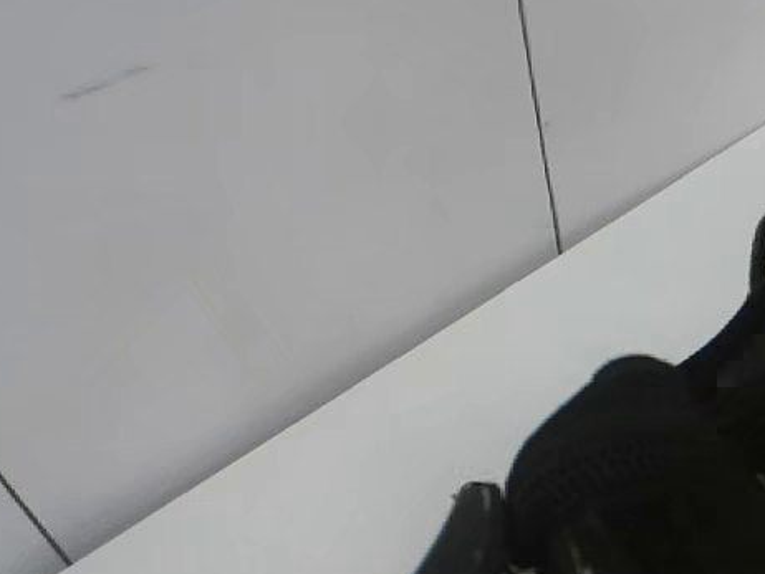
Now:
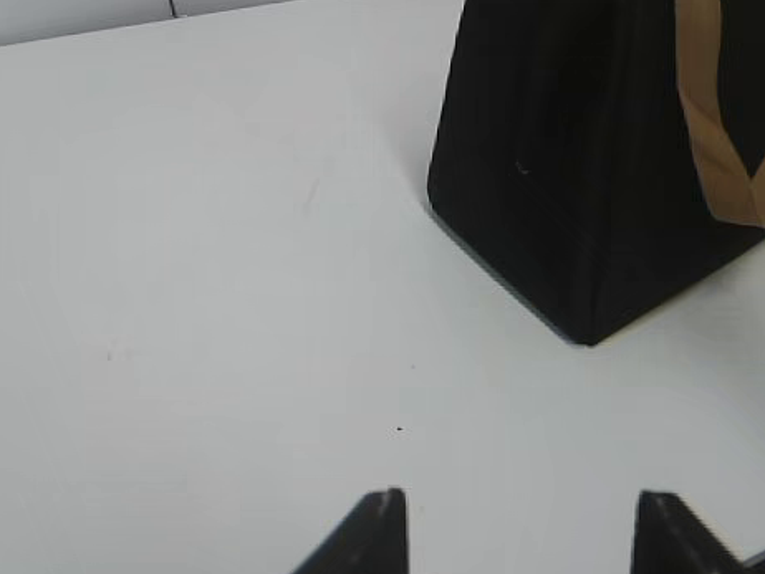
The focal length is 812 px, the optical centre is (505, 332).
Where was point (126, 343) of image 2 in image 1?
out of view
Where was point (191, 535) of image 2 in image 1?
out of view
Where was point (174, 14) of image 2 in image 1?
[73, 548]
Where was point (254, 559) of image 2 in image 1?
out of view
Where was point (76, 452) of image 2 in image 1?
out of view
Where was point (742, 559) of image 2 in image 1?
on the gripper
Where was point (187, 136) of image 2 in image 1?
out of view
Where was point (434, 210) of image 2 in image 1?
out of view
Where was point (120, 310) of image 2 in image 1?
out of view
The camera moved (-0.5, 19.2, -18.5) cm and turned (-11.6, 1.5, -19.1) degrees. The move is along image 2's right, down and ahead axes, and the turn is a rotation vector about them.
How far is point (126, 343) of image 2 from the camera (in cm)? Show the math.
Same point in image 1: out of view, so can't triangulate
Depth ≈ 42.2 cm
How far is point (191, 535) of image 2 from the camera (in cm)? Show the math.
Same point in image 1: out of view, so can't triangulate
Depth ≈ 35.6 cm
